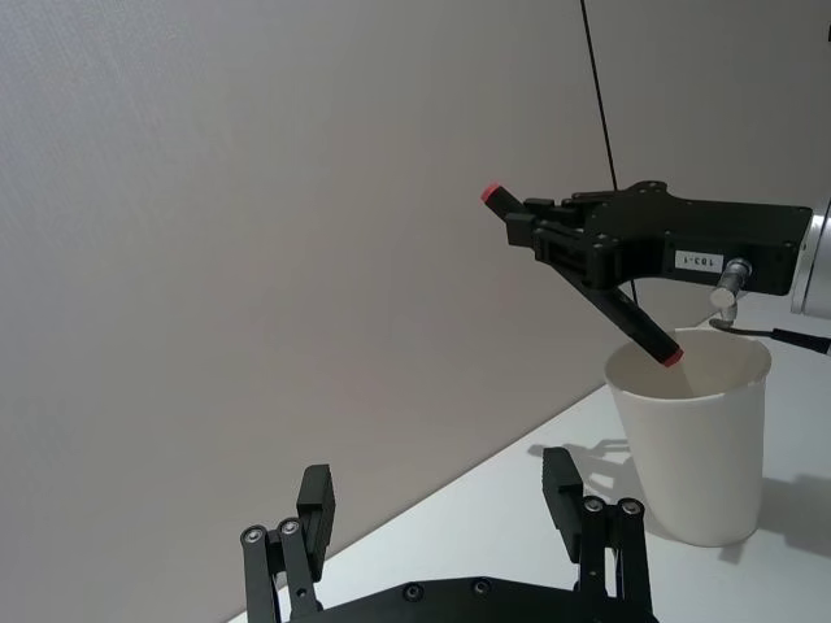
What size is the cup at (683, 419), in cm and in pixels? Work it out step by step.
Real span: about 12.6 cm
Edge pixels: (676, 536), (690, 329)
Apparent span = sqrt((690 - 676)^2 + (536 - 329)^2) = 207 px
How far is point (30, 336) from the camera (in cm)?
27.8
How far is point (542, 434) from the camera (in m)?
0.46
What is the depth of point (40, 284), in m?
0.28
